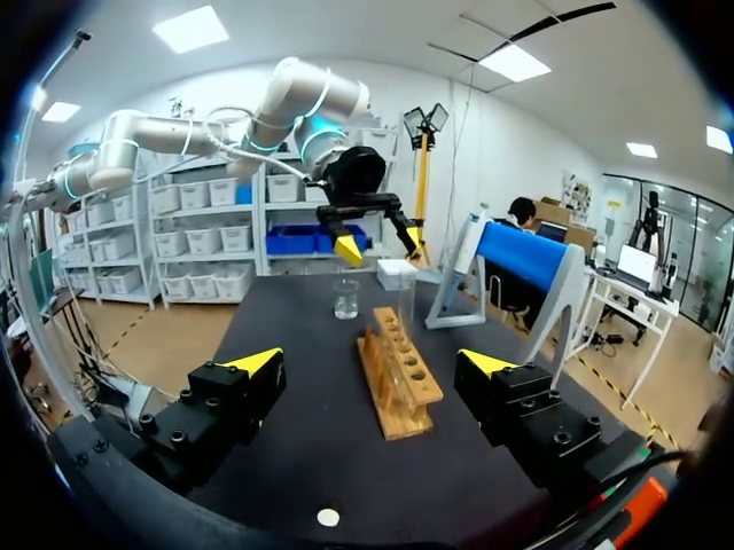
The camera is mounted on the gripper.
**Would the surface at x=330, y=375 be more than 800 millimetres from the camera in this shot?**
No.

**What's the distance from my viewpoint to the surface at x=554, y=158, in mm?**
~2869 millimetres.

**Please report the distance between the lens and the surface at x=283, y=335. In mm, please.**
~502 millimetres.

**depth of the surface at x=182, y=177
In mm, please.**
~1848 millimetres.

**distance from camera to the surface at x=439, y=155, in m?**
~2.502 metres.

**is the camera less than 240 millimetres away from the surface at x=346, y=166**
No.

